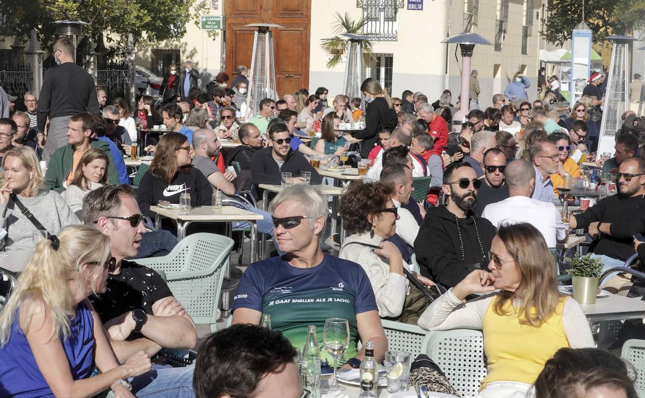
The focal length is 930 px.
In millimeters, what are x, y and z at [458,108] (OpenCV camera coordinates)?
(3594, -2394, 24790)

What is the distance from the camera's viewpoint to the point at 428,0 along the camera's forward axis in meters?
27.4

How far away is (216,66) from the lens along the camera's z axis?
29288mm

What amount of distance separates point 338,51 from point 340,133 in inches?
520

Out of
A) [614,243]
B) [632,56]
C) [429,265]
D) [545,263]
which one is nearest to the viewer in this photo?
[545,263]

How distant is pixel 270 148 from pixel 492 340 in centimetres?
669

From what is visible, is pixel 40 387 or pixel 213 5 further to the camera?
pixel 213 5

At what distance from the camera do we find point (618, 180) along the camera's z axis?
7741 millimetres

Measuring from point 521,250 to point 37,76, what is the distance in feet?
60.7

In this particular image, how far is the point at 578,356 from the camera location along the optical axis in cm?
267

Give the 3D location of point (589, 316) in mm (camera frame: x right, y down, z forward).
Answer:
(1455, 639, 5126)

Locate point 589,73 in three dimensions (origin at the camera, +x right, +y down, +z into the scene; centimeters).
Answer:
(675, -316, 2374)

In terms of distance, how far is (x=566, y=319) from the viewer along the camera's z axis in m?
4.23

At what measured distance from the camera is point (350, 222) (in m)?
5.39

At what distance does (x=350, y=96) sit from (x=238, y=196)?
12.5 m

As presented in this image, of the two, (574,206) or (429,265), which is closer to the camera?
(429,265)

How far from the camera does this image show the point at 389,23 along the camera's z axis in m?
27.7

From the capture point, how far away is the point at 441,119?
1474cm

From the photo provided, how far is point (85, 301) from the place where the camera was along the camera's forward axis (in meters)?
3.81

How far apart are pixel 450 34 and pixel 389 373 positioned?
25432 millimetres

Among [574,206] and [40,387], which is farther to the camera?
[574,206]

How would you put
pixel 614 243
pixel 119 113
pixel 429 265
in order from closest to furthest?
pixel 429 265
pixel 614 243
pixel 119 113

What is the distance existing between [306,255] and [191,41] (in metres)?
25.7
